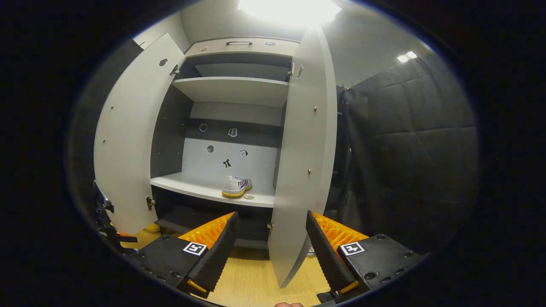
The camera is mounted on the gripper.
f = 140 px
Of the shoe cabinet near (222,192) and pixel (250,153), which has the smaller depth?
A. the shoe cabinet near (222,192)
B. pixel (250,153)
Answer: A
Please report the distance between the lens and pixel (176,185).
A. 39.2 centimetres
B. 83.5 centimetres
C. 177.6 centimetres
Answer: A
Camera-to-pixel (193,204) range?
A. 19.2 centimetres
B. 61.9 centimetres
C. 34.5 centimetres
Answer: B
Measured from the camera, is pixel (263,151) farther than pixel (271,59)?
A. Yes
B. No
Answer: A
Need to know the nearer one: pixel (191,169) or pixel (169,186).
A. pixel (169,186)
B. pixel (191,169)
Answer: A
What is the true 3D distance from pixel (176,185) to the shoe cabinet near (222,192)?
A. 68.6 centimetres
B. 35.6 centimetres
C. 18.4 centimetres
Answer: C
